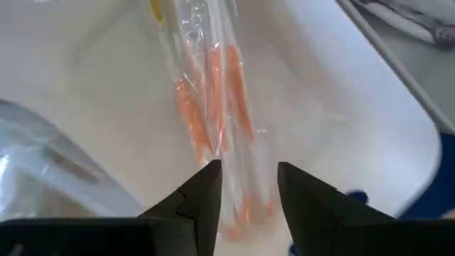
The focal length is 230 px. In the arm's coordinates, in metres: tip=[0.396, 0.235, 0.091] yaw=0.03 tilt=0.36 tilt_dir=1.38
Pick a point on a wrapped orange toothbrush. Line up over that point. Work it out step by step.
Wrapped orange toothbrush: pixel (216, 92)
Going straight down, the gripper lands at: (236, 155)
Offset right in the image ≈ -0.016 m
Offset up in the image ≈ 0.045 m
Image right, in the arm's axes = (cos(yaw), sin(yaw)) = (cos(0.03), sin(0.03)) = (1.000, 0.030)
Image up, in the arm's axes = (-sin(yaw), cos(yaw)) = (-0.030, 1.000)
Move = offset right * image right + offset up * image up = -0.016 * (1.000, 0.030) + 0.045 * (-0.030, 1.000) = (-0.017, 0.045) m
Goal = tip + move = (0.396, 0.235) + (-0.017, 0.045) = (0.379, 0.280) m
Distance to move = sqrt((-0.017)^2 + 0.045^2) = 0.048 m
Already lined up (within 0.02 m)? 0.048 >= 0.02, so no
